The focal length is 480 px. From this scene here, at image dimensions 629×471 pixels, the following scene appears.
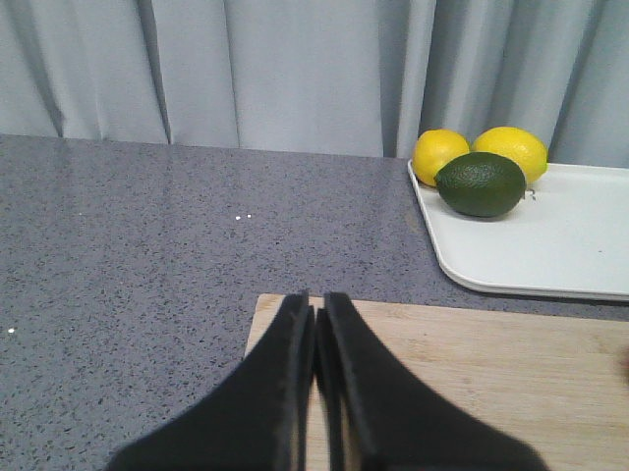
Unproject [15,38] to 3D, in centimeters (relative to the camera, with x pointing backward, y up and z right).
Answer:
(-55.6, 20.1, -34.4)

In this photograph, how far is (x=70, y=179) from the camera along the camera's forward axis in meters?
0.524

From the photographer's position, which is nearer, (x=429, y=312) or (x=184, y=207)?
(x=429, y=312)

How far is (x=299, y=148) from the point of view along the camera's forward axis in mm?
631

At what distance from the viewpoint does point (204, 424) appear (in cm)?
6.5

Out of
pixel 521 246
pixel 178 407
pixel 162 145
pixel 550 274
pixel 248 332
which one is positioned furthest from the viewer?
pixel 162 145

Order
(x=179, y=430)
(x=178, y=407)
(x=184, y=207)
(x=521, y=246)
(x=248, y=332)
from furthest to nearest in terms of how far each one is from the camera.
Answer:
(x=184, y=207) > (x=521, y=246) > (x=248, y=332) > (x=178, y=407) > (x=179, y=430)

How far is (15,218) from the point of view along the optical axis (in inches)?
17.70

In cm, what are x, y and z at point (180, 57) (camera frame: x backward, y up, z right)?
(-56.0, 18.1, -15.6)

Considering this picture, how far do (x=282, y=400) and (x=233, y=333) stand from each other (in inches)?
10.82

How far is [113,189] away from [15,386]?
259 mm

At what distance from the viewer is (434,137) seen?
1.782ft

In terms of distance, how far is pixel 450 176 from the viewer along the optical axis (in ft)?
1.575

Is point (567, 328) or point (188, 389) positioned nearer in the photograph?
point (188, 389)

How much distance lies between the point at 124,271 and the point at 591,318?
36.7cm

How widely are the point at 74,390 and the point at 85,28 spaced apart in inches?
16.59

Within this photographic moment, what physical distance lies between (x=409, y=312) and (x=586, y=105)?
1.525 ft

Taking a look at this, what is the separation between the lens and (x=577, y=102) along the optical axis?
2.104ft

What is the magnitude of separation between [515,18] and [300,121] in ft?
0.976

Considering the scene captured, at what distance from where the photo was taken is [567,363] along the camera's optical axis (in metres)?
0.309

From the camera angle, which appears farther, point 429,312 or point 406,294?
point 406,294

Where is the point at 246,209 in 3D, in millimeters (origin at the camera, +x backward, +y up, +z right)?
(-491, 4, -71)

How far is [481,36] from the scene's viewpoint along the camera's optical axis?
58.5 centimetres
